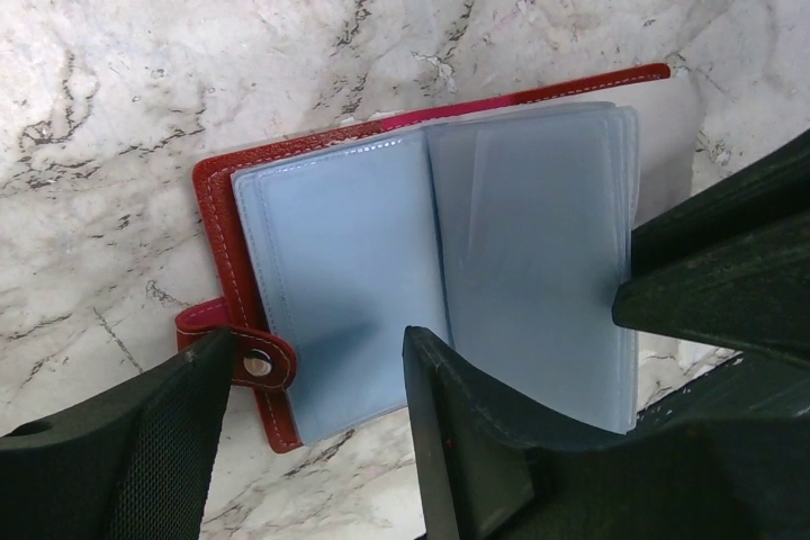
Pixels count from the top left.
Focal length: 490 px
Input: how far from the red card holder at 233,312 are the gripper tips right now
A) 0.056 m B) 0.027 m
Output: B)
